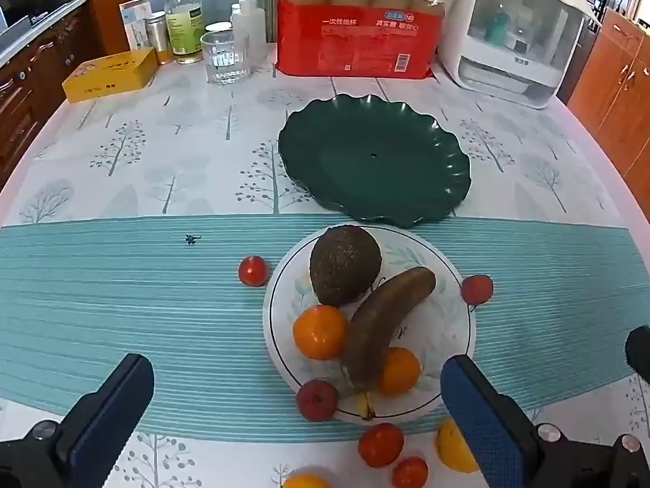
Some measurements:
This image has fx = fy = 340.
Measuring horizontal pixel position from the image's left edge, is the red fruit at pixel (318, 397) farther from that edge than the white appliance at pixel (510, 32)?
=> No
If a detector's box for the avocado at pixel (346, 256) landed squarely on the white appliance at pixel (510, 32), is the box displaced to the right or left of where it belongs?
=> Right
Lit by the same flash from equal distance, which of the red fruit at pixel (318, 397) or the avocado at pixel (346, 256) would block more of the light?
=> The avocado
Taking the top-left corner as the origin, which would have the minimum y pixel coordinate, the avocado at pixel (346, 256) or the red fruit at pixel (318, 397)?
=> The avocado
In the OpenGL convention, where the camera looks down the negative z axis, which object has a z value nearer to zero, the white appliance at pixel (510, 32) or the avocado at pixel (346, 256)?
=> The avocado
If they were matching objects, which would take up fewer pixels in this wrist-camera shot, the white appliance at pixel (510, 32) or the avocado at pixel (346, 256)?
=> The white appliance
